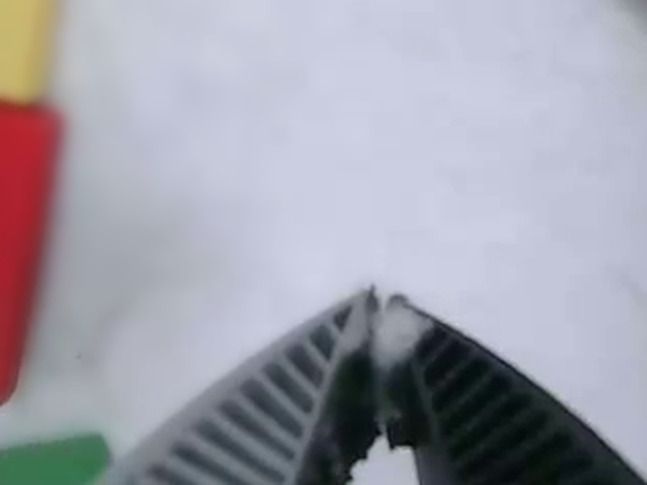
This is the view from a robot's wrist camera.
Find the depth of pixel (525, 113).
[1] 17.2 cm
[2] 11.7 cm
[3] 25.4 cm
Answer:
[1]
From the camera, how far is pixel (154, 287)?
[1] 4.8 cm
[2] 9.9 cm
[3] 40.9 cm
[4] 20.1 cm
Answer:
[4]
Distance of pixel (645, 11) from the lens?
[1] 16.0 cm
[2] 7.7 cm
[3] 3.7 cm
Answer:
[1]
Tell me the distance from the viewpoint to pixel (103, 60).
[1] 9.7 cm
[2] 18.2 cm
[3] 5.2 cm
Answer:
[2]
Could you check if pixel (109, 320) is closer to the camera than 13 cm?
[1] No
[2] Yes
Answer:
[1]
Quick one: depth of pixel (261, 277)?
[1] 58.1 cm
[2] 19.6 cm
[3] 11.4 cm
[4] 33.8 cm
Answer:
[2]
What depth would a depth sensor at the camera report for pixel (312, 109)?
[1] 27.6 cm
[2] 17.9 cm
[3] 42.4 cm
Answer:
[2]
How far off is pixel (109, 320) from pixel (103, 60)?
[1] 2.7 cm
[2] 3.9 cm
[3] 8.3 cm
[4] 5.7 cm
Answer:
[4]
